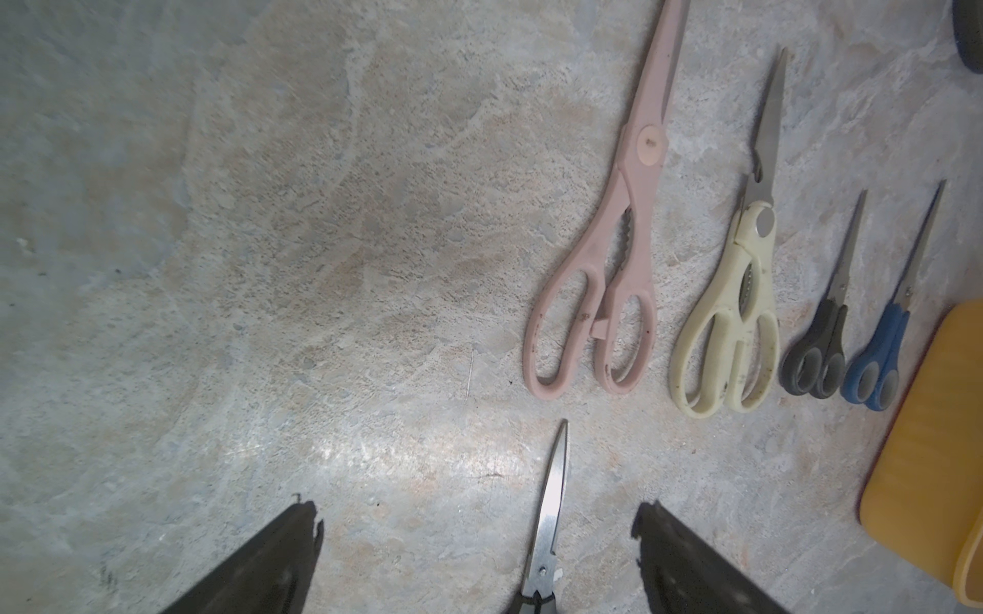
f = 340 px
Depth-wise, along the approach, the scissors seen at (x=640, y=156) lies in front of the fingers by 4.5 inches.
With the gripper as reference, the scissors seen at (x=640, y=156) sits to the right.
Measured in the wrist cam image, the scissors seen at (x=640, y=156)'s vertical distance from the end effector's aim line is 3.2 inches up.
